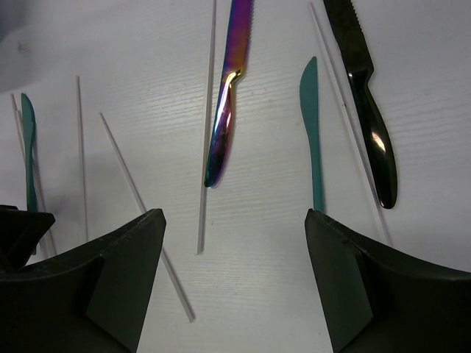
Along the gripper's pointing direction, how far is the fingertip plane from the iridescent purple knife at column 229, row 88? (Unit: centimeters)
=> 13.8
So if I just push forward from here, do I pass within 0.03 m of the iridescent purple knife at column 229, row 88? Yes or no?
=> yes
